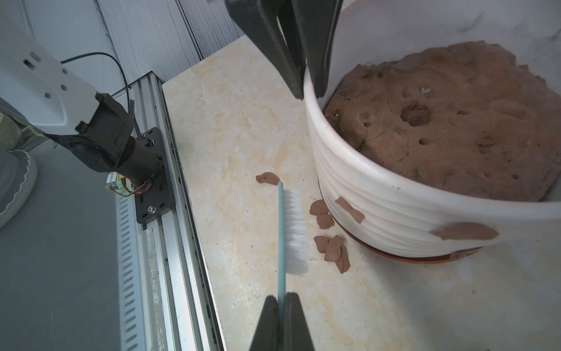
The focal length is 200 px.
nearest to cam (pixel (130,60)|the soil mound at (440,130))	soil mound at (440,130)
